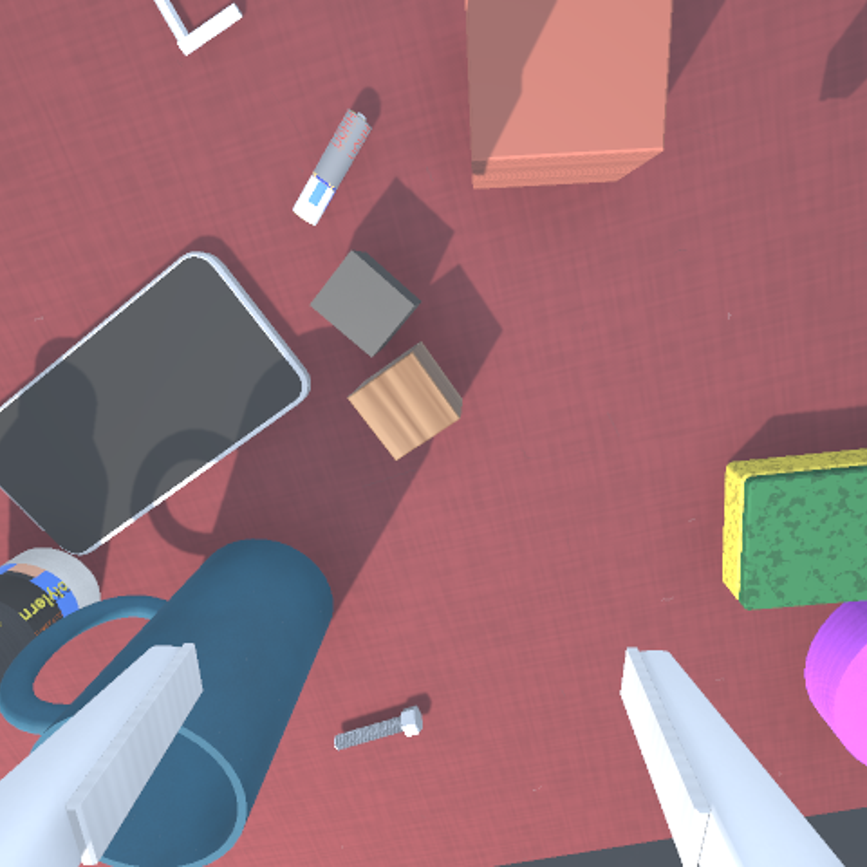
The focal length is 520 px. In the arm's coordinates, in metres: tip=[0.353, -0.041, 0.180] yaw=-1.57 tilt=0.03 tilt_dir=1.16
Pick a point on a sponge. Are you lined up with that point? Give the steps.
Sponge: at (855, 524)
Where the gripper would land: (447, 453)
Gap right in the picture ≈ 0.180 m
Gap up in the picture ≈ -0.020 m
Picture right, in the arm's axes = (cos(yaw), sin(yaw)) = (cos(-1.57), sin(-1.57)) = (0.001, -1.000)
Picture up, in the arm's axes = (-sin(yaw), cos(yaw)) = (1.000, 0.001)
Move = gap right × picture right + gap up × picture up = 0.180 × (0.001, -1.000) + (-0.020) × (1.000, 0.001) = (-0.020, -0.180) m
Goal = tip + move = (0.353, -0.041) + (-0.020, -0.180) = (0.333, -0.221) m
Length of the move = √((-0.020)² + (-0.180)²) = 0.181 m
Lined up (within 0.02 m)? 0.181 ≥ 0.02, so no
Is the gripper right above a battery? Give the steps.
Battery: at (333, 167)
Where the gripper would land: (447, 453)
Gap right in the picture ≈ -0.044 m
Gap up in the picture ≈ 0.121 m
Picture right, in the arm's axes = (cos(yaw), sin(yaw)) = (cos(-1.57), sin(-1.57)) = (0.001, -1.000)
Picture up, in the arm's axes = (-sin(yaw), cos(yaw)) = (1.000, 0.001)
Move = gap right × picture right + gap up × picture up = -0.044 × (0.001, -1.000) + 0.121 × (1.000, 0.001) = (0.121, 0.044) m
Goal = tip + move = (0.353, -0.041) + (0.121, 0.044) = (0.474, 0.003) m
Length of the move = √(0.121² + 0.044²) = 0.129 m
Lined up (within 0.02 m)? 0.129 ≥ 0.02, so no
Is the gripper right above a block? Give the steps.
Block: at (407, 401)
Where the gripper would land: (447, 453)
Gap right in the picture ≈ -0.014 m
Gap up in the picture ≈ 0.033 m
Picture right, in the arm's axes = (cos(yaw), sin(yaw)) = (cos(-1.57), sin(-1.57)) = (0.001, -1.000)
Picture up, in the arm's axes = (-sin(yaw), cos(yaw)) = (1.000, 0.001)
Move = gap right × picture right + gap up × picture up = -0.014 × (0.001, -1.000) + 0.033 × (1.000, 0.001) = (0.033, 0.014) m
Goal = tip + move = (0.353, -0.041) + (0.033, 0.014) = (0.386, -0.027) m
Length of the move = √(0.033² + 0.014²) = 0.036 m
Lined up (within 0.02 m)? 0.036 ≥ 0.02, so no
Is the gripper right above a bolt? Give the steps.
Bolt: at (383, 728)
Where the gripper would land: (447, 453)
Gap right in the picture ≈ -0.034 m
Gap up in the picture ≈ -0.159 m
Picture right, in the arm's axes = (cos(yaw), sin(yaw)) = (cos(-1.57), sin(-1.57)) = (0.001, -1.000)
Picture up, in the arm's axes = (-sin(yaw), cos(yaw)) = (1.000, 0.001)
Move = gap right × picture right + gap up × picture up = -0.034 × (0.001, -1.000) + (-0.159) × (1.000, 0.001) = (-0.159, 0.034) m
Goal = tip + move = (0.353, -0.041) + (-0.159, 0.034) = (0.194, -0.007) m
Length of the move = √((-0.159)² + 0.034²) = 0.163 m
Lined up (within 0.02 m)? 0.163 ≥ 0.02, so no
